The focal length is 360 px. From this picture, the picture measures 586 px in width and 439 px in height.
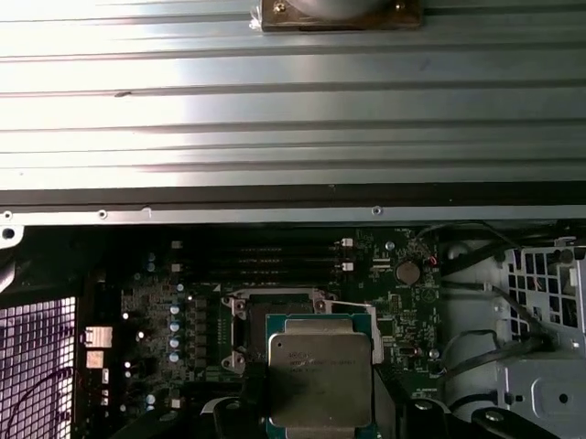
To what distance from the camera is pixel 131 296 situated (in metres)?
0.327

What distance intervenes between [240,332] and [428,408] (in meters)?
0.235

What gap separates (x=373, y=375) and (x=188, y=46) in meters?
0.357

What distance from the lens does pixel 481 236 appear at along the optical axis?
336mm

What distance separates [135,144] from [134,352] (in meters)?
0.199

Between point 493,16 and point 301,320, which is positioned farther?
point 493,16

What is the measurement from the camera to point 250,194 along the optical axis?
0.179m

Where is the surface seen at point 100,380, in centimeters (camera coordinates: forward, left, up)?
(30.6, 16.5, -13.3)

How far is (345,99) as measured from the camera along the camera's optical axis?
357 mm

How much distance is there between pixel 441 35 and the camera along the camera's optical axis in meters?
0.360

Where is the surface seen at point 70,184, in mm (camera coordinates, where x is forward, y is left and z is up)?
(361, 223, 40)

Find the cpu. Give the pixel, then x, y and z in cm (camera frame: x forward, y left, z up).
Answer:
(320, 375), at (14.8, -1.1, -6.2)

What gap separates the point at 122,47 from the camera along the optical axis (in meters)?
0.368

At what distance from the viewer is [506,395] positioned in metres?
0.233

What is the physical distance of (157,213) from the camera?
0.594 ft

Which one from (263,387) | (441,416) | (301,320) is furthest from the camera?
(301,320)

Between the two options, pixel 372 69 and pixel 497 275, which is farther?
pixel 372 69

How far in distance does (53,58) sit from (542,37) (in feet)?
1.627
